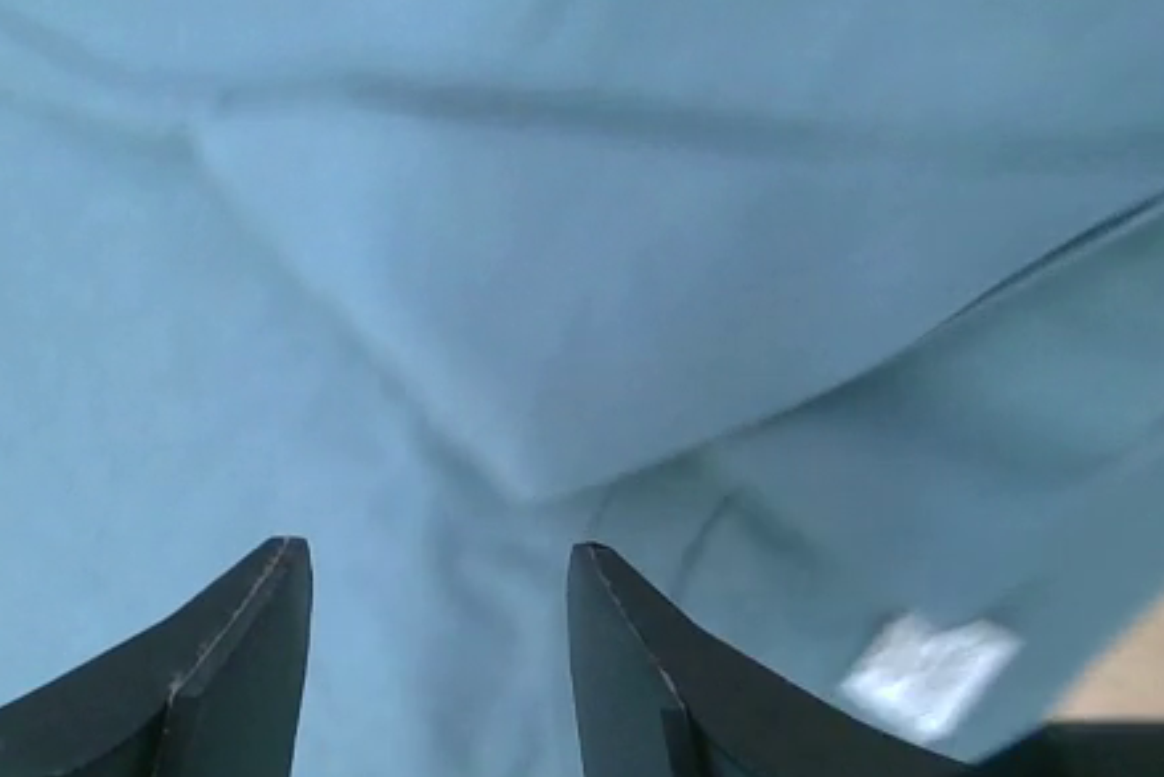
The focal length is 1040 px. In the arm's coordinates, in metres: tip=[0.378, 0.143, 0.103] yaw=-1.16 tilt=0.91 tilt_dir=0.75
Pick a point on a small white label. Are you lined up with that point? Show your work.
Small white label: pixel (921, 674)
Spot straight below the gripper: (602, 510)
Error right in the image ≈ 0.066 m
Error up in the image ≈ -0.031 m
Image right, in the arm's axes = (cos(yaw), sin(yaw)) = (cos(-1.16), sin(-1.16)) = (0.399, -0.917)
Image up, in the arm's axes = (-sin(yaw), cos(yaw)) = (0.917, 0.399)
Move = error right · image right + error up · image up = 0.066 · (0.399, -0.917) + (-0.031) · (0.917, 0.399) = (-0.002, -0.073) m
New position = tip + move = (0.378, 0.143) + (-0.002, -0.073) = (0.376, 0.070) m
Length of the move = √((-0.002)² + (-0.073)²) = 0.073 m
Lined up (within 0.02 m)? 0.073 ≥ 0.02, so no
